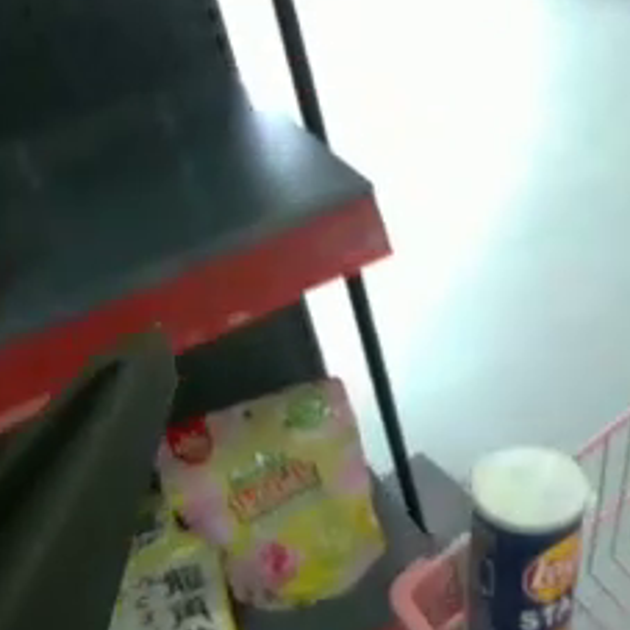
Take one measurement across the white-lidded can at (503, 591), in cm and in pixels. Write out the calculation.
Physical size ≈ 6.6 cm
Endpoints: (466, 590), (571, 593)
Apparent size = √((571 − 466)² + (593 − 590)²) = 105 px
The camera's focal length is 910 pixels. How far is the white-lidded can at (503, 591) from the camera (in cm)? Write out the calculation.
Distance from the camera = focal length × physical size / apparent size = 910 × 6.6 / 105 = 57.2 cm
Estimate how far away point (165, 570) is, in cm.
87.3
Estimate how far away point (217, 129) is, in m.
0.676
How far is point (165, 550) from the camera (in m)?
0.890
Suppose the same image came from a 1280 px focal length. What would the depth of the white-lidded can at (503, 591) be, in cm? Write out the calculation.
Distance from the camera = focal length × physical size / apparent size = 1280 × 6.6 / 105 = 80.5 cm
